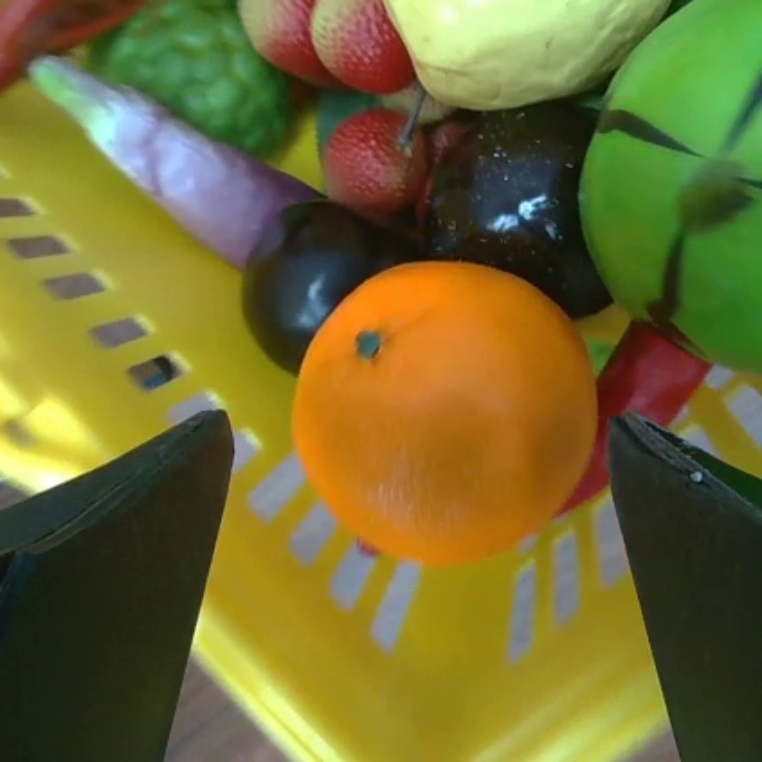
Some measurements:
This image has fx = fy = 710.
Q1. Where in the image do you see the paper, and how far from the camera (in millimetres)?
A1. no paper in this image

